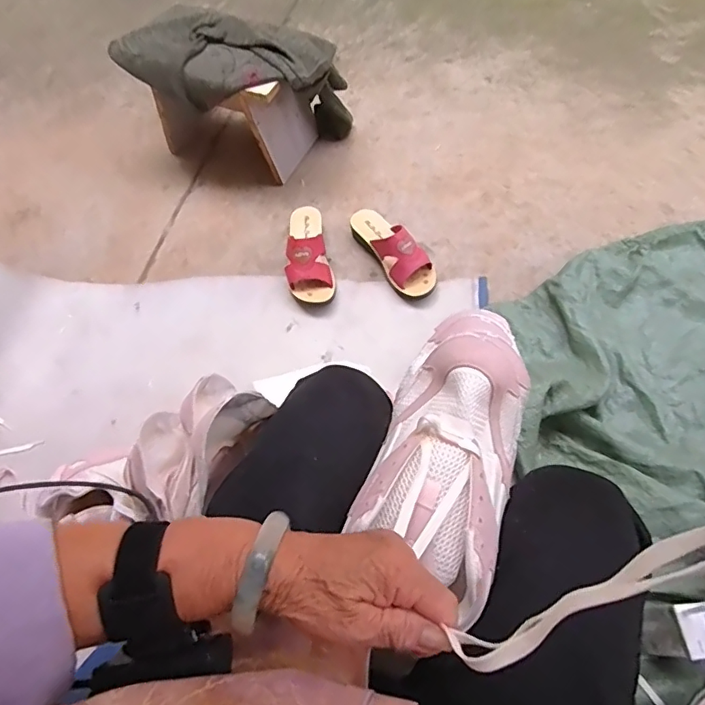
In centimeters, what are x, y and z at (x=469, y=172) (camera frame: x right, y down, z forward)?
(25.3, -38.8, 110.9)

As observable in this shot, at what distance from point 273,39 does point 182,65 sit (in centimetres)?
17.4

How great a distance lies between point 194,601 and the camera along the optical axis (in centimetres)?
26.6

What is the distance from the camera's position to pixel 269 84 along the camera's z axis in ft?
3.00

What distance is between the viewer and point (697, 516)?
2.329ft

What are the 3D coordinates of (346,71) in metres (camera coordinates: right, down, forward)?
(-0.014, -0.691, 1.268)

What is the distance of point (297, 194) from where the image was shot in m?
1.10

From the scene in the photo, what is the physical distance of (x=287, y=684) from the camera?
24.6 centimetres

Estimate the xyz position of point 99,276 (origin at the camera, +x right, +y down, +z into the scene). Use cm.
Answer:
(-51.7, -15.5, 105.1)

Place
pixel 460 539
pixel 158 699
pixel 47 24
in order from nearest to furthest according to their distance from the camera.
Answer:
1. pixel 158 699
2. pixel 460 539
3. pixel 47 24

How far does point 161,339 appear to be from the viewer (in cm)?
97.6

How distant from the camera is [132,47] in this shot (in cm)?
96.3

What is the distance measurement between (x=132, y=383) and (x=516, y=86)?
108.0cm

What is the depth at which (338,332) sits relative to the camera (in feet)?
3.10

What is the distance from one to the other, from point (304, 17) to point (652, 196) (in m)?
1.01

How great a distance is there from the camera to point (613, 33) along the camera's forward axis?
1297 mm

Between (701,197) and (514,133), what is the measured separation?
16.25 inches

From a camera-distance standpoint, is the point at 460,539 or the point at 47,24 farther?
the point at 47,24

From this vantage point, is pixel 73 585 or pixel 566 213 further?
pixel 566 213

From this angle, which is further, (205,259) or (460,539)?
(205,259)

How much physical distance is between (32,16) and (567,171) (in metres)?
1.54

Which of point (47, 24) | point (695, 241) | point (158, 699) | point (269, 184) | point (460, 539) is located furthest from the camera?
point (47, 24)

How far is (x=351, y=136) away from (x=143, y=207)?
0.48 m
